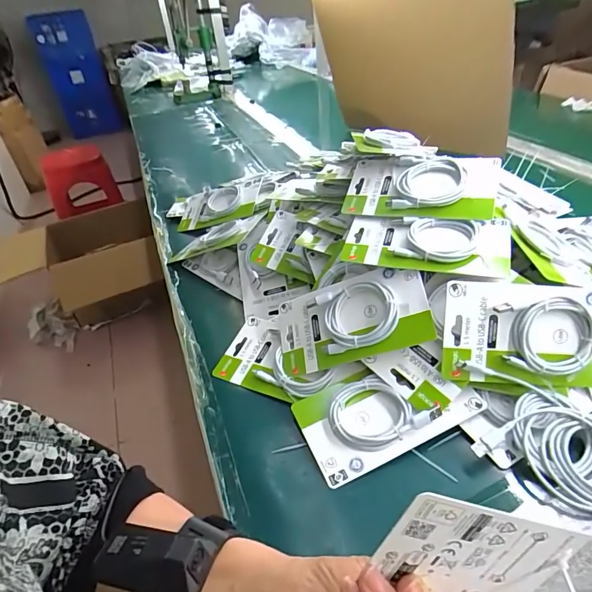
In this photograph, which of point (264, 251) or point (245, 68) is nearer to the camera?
point (264, 251)

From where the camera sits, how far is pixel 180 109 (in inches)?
65.18

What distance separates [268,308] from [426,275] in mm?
231

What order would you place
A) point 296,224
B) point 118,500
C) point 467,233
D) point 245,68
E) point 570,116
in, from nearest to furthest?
point 118,500, point 467,233, point 296,224, point 570,116, point 245,68

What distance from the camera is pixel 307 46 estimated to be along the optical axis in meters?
2.07

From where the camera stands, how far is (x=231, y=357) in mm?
528

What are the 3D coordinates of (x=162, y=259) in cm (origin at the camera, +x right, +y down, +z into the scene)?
(-23.6, -6.5, 73.5)

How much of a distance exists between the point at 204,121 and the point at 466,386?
53.63 inches

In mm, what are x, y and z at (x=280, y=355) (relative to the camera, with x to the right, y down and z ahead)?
(-18, 72, 501)

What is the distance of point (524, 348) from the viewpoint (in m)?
0.41

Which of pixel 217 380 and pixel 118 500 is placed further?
pixel 217 380

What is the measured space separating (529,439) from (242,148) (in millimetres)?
1078

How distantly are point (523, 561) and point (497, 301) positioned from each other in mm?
265

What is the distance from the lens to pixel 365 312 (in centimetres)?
46.5

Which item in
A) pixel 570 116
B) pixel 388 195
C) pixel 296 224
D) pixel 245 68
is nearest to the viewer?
pixel 388 195

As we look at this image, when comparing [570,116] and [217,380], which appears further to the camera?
[570,116]

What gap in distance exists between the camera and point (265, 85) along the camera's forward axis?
7.607 feet

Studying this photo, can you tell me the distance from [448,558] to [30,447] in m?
0.26

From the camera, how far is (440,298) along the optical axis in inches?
17.82

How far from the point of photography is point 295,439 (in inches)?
16.89

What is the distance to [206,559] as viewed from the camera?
23.5 centimetres

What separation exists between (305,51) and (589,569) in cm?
234.9

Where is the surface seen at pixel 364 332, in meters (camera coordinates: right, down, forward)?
(0.075, 0.041, 0.454)
